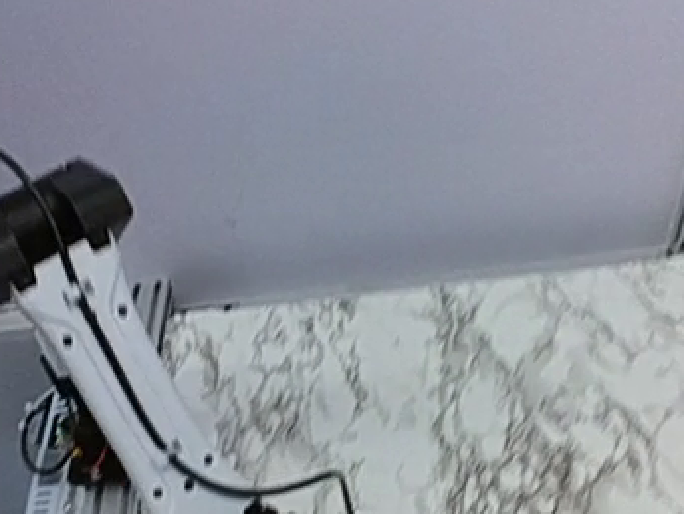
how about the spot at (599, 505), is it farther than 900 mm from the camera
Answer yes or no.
no
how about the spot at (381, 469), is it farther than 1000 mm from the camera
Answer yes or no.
no
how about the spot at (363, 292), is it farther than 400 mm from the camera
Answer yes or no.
yes
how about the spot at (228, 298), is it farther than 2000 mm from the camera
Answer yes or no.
no
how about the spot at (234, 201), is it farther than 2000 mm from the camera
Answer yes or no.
no
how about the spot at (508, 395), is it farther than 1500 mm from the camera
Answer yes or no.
no
